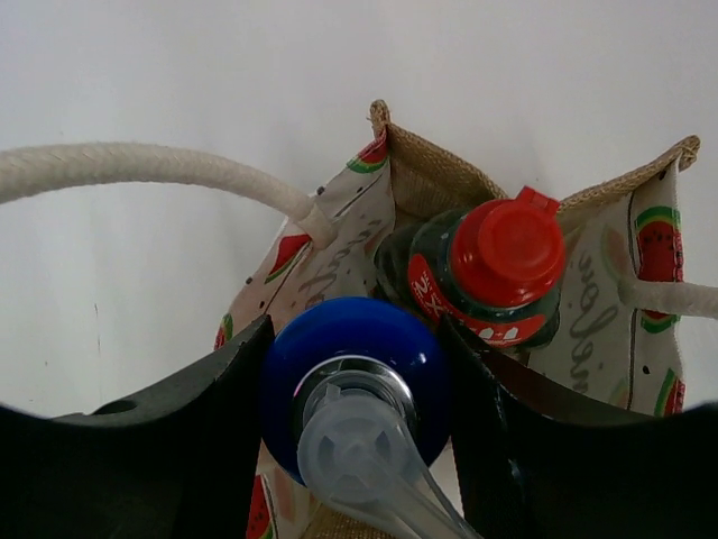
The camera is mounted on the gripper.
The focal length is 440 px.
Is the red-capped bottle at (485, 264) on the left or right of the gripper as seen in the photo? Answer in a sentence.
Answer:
In the photo, the red-capped bottle at (485, 264) is found to the right of the gripper.
